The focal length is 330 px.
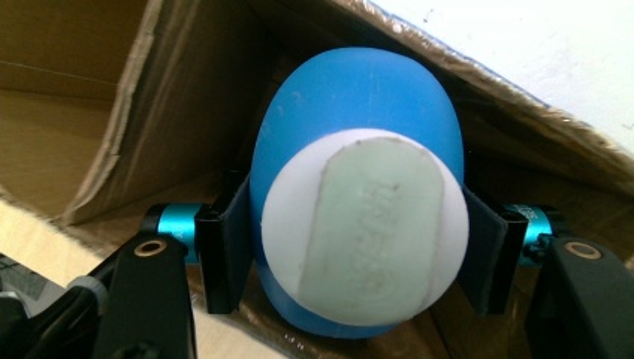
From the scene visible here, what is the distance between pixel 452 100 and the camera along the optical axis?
11.1 centimetres

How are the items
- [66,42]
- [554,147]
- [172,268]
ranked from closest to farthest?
[172,268]
[554,147]
[66,42]

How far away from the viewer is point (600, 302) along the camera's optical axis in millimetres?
56

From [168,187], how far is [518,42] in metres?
0.245

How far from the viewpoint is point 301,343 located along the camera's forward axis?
0.355ft

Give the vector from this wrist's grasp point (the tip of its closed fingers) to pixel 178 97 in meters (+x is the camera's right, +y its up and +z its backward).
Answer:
(-0.065, 0.040, -0.015)

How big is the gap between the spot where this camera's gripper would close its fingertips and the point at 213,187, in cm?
11.5

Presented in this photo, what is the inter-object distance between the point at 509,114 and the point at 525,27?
18.1cm

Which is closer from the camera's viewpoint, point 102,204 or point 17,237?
point 102,204

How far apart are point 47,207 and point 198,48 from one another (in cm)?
7.7

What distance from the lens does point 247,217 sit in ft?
0.297

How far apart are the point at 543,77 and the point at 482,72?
194 millimetres

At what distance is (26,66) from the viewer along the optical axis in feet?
0.553

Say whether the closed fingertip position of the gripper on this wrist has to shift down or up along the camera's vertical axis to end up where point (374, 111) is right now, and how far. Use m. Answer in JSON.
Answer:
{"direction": "up", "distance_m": 0.022}

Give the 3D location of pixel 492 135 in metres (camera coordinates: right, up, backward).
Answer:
(0.070, 0.018, -0.128)

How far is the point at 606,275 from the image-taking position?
0.062 m

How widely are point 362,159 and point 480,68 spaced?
0.043 meters

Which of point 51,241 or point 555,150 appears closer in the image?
point 555,150

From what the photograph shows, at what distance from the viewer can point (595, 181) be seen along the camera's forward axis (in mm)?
107

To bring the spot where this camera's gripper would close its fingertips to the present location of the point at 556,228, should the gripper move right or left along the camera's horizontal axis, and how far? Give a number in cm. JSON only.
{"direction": "right", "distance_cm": 5.0}

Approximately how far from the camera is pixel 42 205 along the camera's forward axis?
10.9 cm

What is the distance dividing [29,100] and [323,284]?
191 mm

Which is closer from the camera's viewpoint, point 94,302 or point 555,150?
point 94,302

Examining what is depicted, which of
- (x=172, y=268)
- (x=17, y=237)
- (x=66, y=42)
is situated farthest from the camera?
(x=17, y=237)

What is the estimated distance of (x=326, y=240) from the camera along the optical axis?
0.067m

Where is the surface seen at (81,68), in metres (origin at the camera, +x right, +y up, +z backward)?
(-0.145, 0.069, -0.198)

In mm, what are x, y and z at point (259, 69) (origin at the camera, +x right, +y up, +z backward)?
(-38, 72, -211)
